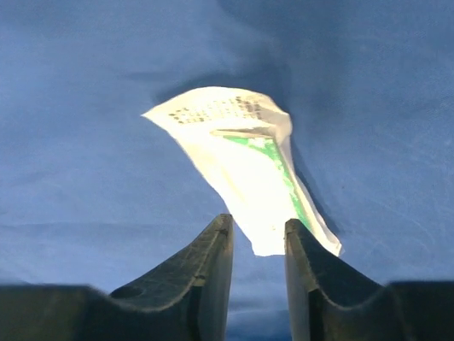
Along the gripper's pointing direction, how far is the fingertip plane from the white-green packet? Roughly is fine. roughly 4 cm
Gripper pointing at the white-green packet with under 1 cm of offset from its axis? no
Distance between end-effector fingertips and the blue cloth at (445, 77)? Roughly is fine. roughly 9 cm
